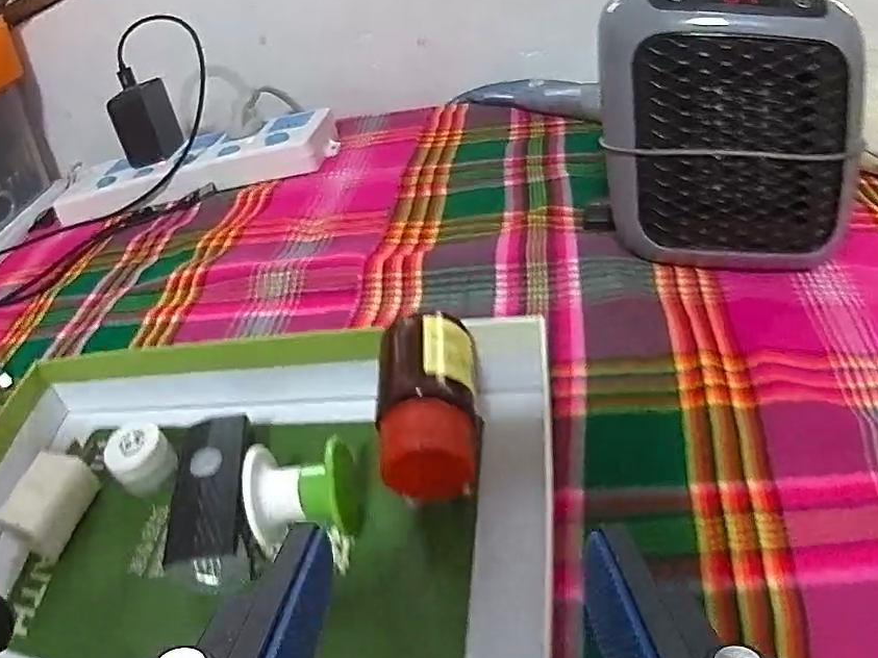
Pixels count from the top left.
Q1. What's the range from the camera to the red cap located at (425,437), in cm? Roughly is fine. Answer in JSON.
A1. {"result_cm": 18}

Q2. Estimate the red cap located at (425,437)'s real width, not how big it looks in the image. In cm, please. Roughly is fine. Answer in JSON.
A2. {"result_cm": 3}

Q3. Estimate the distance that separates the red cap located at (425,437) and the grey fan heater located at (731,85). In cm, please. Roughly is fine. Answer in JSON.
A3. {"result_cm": 18}

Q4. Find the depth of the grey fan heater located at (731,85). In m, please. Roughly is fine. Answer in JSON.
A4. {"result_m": 0.22}

